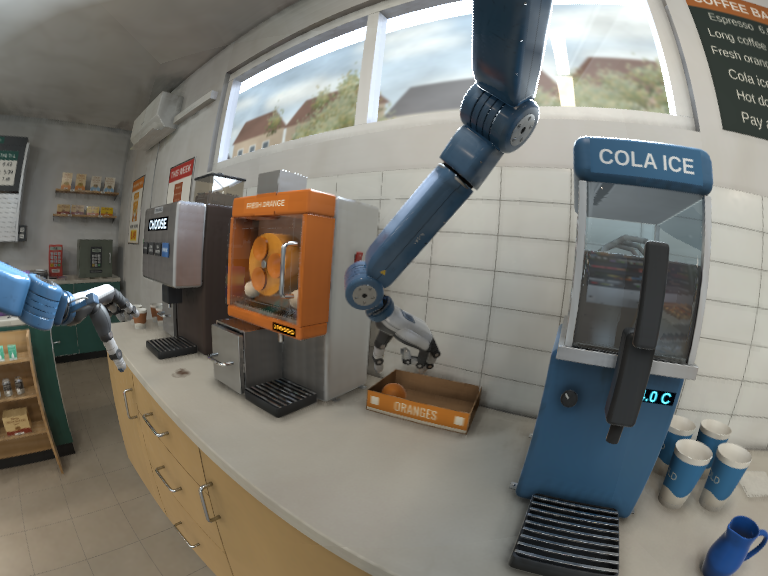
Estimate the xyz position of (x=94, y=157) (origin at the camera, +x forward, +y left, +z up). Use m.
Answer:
(2.669, 3.465, 1.562)

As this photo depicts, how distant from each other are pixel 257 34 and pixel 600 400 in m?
2.30

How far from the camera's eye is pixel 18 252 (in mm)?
2024

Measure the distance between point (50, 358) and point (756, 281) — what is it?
296.3 cm

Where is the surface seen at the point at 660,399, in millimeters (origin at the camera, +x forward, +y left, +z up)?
(366, -428, -172)

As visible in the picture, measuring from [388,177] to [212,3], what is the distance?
1.60 m

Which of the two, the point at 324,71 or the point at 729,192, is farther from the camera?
the point at 324,71

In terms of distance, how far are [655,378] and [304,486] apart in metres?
0.62

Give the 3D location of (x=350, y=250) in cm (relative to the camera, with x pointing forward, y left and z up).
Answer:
(88.3, 9.0, 10.1)

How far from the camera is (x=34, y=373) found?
0.98 m

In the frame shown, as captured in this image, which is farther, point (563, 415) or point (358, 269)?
point (358, 269)

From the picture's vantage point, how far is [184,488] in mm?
762

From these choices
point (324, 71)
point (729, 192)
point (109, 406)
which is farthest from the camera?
point (324, 71)

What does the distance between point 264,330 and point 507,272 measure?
0.69 metres

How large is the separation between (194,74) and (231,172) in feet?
4.42

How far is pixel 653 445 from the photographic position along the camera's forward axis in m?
0.37

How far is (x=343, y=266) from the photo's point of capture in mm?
867

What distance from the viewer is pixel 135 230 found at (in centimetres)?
263.0

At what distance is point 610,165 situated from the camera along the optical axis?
35.0cm

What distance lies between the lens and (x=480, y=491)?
527 mm

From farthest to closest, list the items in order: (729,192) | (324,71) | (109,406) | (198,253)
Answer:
(324,71), (109,406), (198,253), (729,192)

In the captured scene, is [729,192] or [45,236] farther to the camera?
[45,236]

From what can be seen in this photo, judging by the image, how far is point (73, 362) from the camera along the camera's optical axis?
2.40 m
